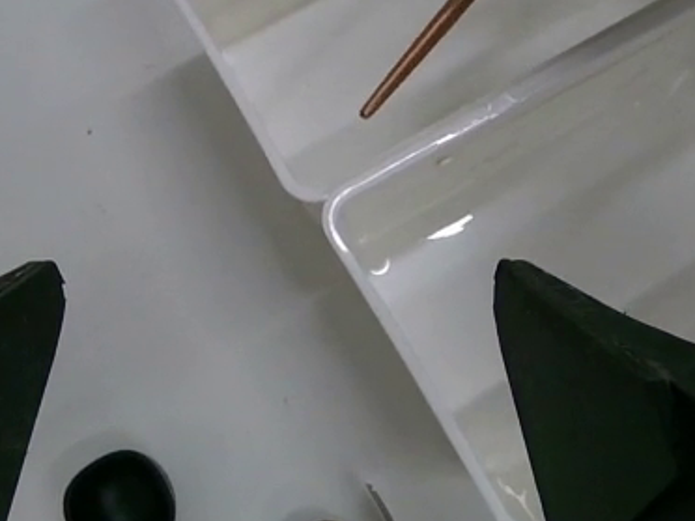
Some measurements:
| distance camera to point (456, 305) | 355 mm |
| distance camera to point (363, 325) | 360 mm |
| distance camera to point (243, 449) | 347 mm |
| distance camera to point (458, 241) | 362 mm |
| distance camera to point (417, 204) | 334 mm |
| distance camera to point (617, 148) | 373 mm |
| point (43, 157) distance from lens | 379 mm |
